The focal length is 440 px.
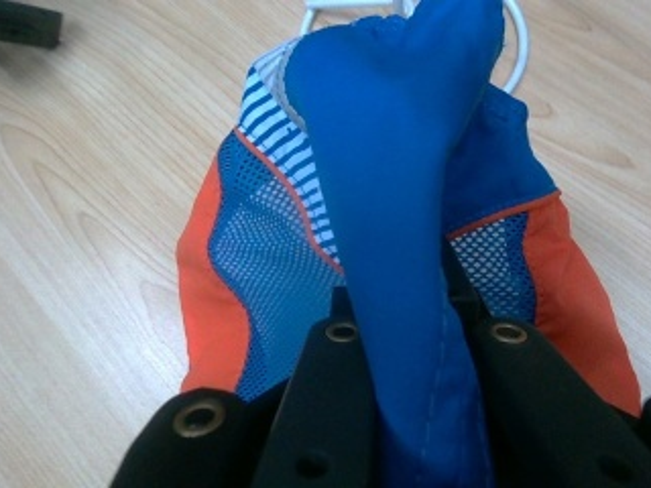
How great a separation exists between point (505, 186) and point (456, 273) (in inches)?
1.99

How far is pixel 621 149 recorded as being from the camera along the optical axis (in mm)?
229

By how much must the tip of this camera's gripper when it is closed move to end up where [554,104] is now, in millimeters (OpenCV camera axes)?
(114, -86, 131)

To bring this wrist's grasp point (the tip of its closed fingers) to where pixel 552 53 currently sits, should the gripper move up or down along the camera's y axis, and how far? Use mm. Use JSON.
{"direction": "up", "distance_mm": 120}

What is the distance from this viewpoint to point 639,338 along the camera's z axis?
0.199 meters

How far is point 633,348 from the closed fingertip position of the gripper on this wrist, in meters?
0.162

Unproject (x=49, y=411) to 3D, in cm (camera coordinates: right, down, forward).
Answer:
(-13.7, 8.4, 23.0)

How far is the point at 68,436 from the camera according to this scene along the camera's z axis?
0.738 ft

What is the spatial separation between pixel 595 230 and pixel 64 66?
339 millimetres

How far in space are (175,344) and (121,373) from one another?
31 mm

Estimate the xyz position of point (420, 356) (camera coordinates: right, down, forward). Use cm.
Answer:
(1.5, 1.8, 6.8)

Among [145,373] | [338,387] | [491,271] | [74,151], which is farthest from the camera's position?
[74,151]

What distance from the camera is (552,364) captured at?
6.4cm

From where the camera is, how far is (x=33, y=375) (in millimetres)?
237

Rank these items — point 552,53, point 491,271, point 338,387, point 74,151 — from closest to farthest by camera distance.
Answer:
point 338,387 → point 491,271 → point 552,53 → point 74,151

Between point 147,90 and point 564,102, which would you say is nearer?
point 564,102

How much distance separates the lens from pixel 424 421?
0.065 metres

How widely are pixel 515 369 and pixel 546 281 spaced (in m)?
0.075

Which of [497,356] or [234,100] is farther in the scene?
[234,100]

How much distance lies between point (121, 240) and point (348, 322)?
0.689 ft

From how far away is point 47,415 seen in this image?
229 millimetres

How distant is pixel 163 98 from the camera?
0.281 meters

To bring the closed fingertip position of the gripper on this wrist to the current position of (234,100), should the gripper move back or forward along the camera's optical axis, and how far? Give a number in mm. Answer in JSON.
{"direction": "forward", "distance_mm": 161}

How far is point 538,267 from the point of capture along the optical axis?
0.420ft

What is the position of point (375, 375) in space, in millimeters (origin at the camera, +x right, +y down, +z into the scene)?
(8, 21, 69)

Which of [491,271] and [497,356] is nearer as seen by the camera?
[497,356]
